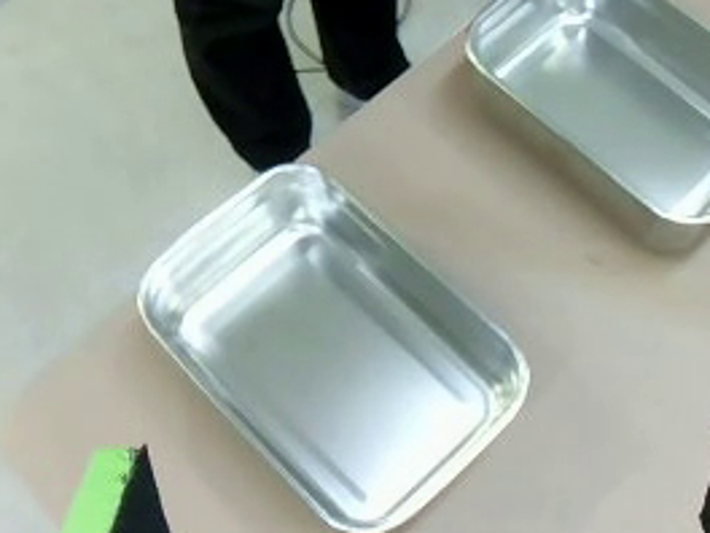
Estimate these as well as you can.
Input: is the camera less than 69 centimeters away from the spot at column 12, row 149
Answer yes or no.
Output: no
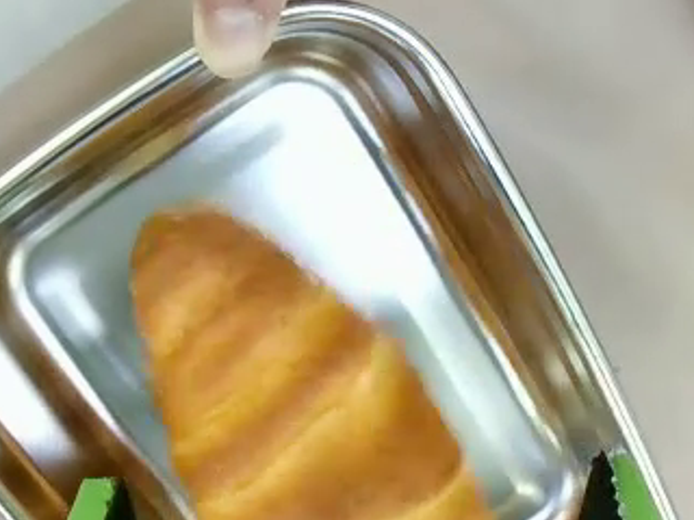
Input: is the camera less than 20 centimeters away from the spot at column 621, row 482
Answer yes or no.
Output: yes
